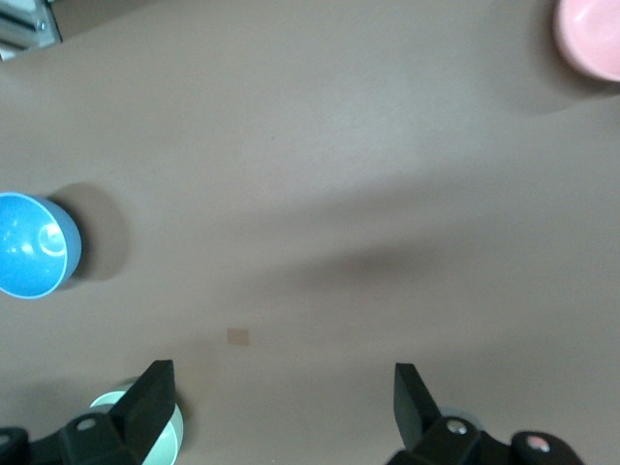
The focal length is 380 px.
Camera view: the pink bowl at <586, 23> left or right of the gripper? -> right
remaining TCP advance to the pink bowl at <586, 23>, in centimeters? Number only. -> 22.6
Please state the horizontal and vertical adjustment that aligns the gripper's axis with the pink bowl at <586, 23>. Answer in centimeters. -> 28.0 right, 24.0 up
